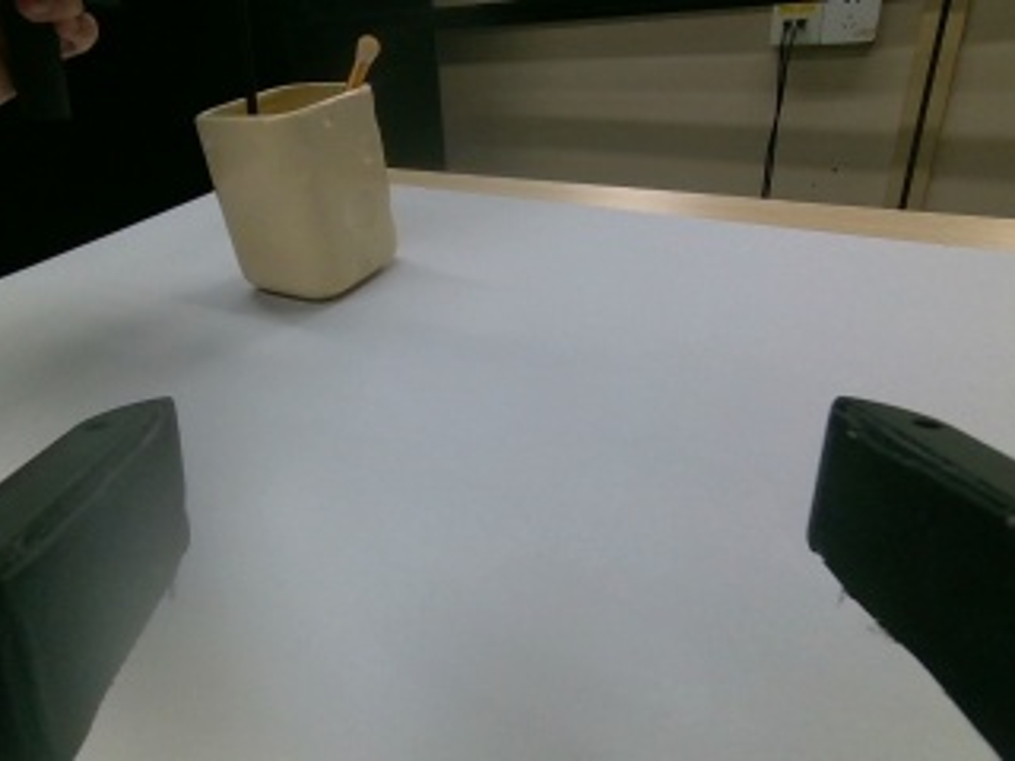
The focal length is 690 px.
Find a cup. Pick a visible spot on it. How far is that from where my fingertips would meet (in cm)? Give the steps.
Where the fingertips would meet: at (491, 419), depth ≈ 11.2 cm
Cup: at (296, 160), depth ≈ 36.4 cm
Forward = object depth − fingertip depth = 36.4 − 11.2 = 25.2 cm
Right of the fingertips ≈ -8.3 cm
Down from the fingertips ≈ -12.3 cm
Straight-line distance = √(forward² + right² + down²) = √(25.2² + (-8.3)² + (-12.3)²) = 29.2 cm
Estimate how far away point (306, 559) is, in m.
0.24
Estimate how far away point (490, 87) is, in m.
1.67
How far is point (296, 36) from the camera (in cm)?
116.7
